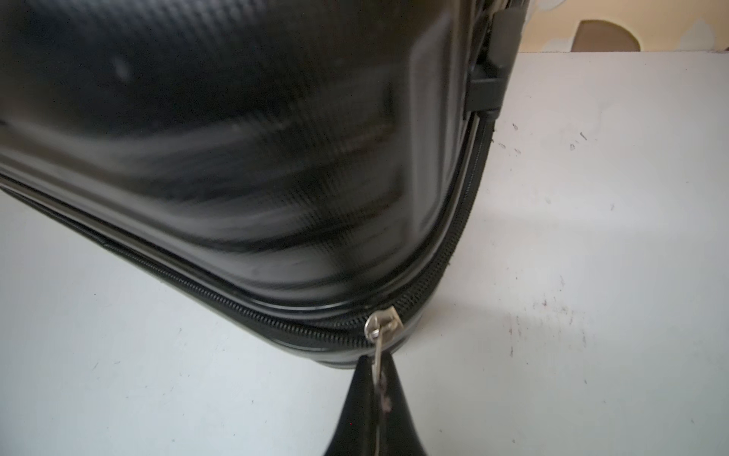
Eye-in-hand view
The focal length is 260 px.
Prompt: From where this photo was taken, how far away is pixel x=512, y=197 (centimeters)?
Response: 25.4 centimeters

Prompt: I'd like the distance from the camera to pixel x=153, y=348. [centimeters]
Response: 20.7 centimeters

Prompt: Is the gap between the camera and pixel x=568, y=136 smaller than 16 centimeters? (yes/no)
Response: no

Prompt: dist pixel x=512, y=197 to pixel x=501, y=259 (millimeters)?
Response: 71 millimeters

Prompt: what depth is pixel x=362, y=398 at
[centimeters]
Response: 7.2 centimeters

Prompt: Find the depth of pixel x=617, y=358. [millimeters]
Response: 170 millimeters

